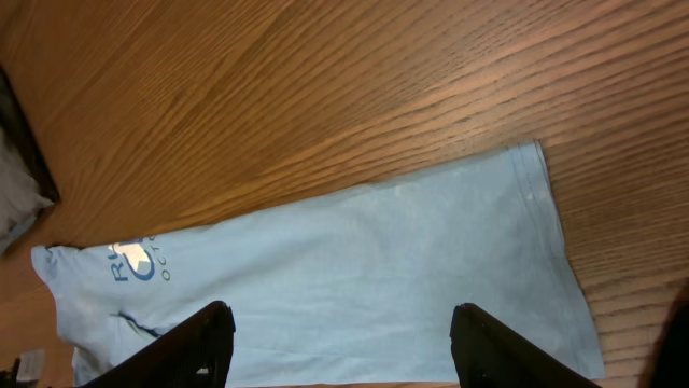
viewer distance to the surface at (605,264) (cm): 22.4
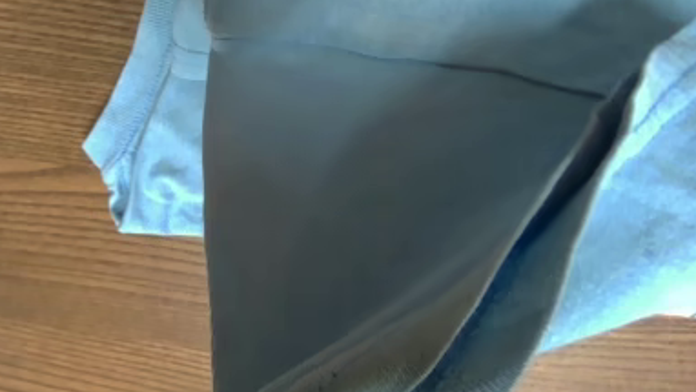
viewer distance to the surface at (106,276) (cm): 32.1
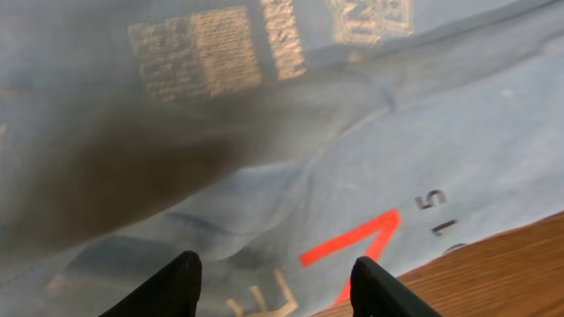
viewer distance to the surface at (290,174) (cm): 15.2
